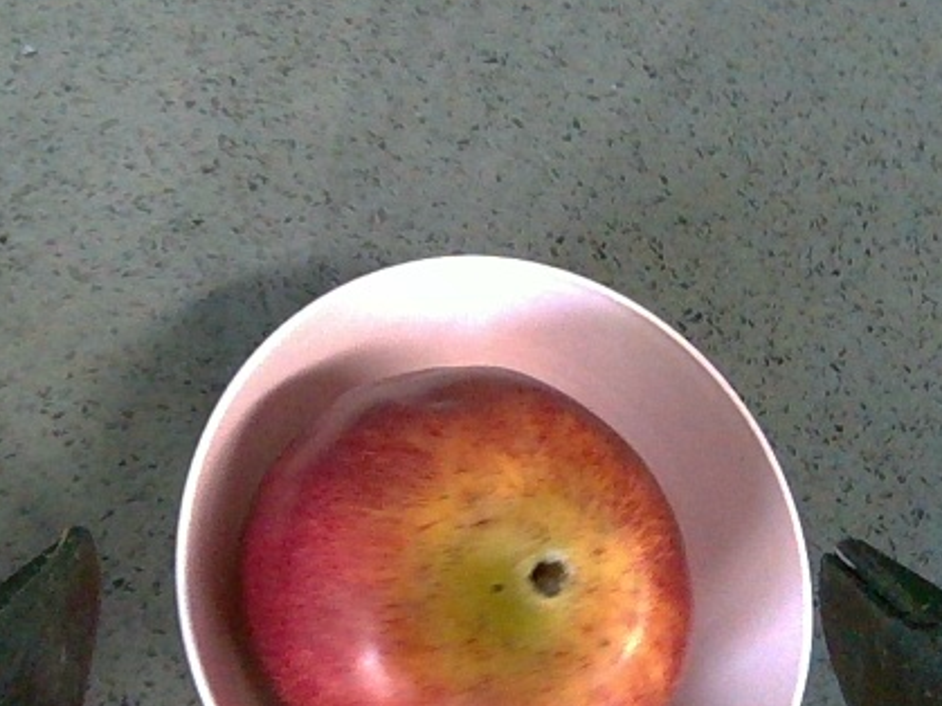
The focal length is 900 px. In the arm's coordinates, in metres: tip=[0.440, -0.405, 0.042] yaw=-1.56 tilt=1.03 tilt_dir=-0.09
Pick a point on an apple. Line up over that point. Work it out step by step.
Apple: pixel (468, 581)
Going straight down, the gripper lands at: (372, 647)
Error right in the picture ≈ 0.013 m
Error up in the picture ≈ 0.009 m
Picture right, in the arm's axes = (cos(yaw), sin(yaw)) = (cos(-1.56), sin(-1.56)) = (0.011, -1.000)
Picture up, in the arm's axes = (-sin(yaw), cos(yaw)) = (1.000, 0.011)
Move = error right × picture right + error up × picture up = 0.013 × (0.011, -1.000) + 0.009 × (1.000, 0.011) = (0.009, -0.013) m
Goal = tip + move = (0.440, -0.405) + (0.009, -0.013) = (0.449, -0.418) m
Distance to move = √(0.009² + (-0.013)²) = 0.016 m
Lined up already (within 0.02 m)? 0.016 < 0.02, so yes
